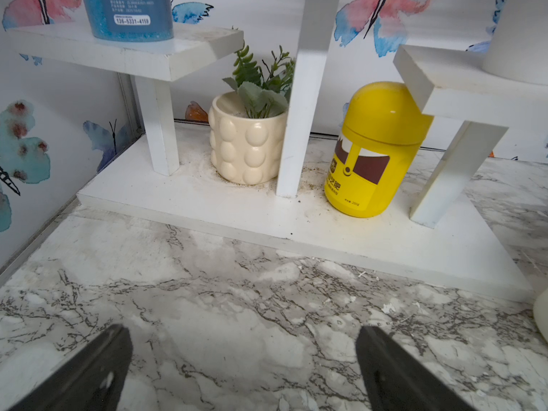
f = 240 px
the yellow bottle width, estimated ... 6.8 cm
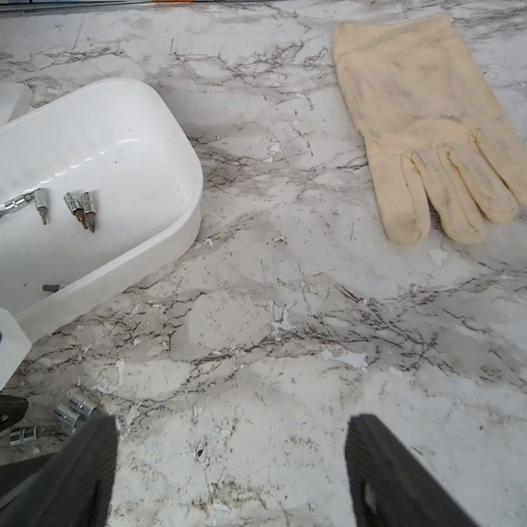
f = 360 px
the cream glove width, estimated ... 13.0 cm
